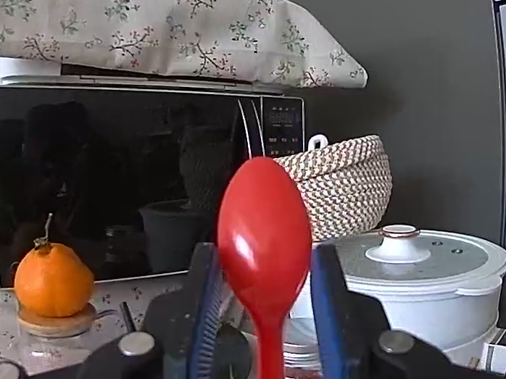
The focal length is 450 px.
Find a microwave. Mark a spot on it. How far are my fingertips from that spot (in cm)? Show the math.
Where the fingertips would meet: at (262, 262), depth: about 13.1 cm
Microwave: at (128, 163), depth: about 53.6 cm
Ahead = object depth - fingertip depth = 53.6 - 13.1 = 40.5 cm
Right of the fingertips: about -16.7 cm
Down from the fingertips: about -1.4 cm
Total distance = sqrt(ahead^2 + right^2 + down^2) = sqrt(40.5^2 + (-16.7)^2 + (-1.4)^2) = 43.8 cm
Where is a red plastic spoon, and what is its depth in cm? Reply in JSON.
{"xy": [265, 228], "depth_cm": 12.5}
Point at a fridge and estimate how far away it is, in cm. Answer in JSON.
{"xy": [474, 3], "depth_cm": 60.4}
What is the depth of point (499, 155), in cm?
58.1
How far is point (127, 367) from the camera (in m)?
0.07
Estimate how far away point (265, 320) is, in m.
0.11
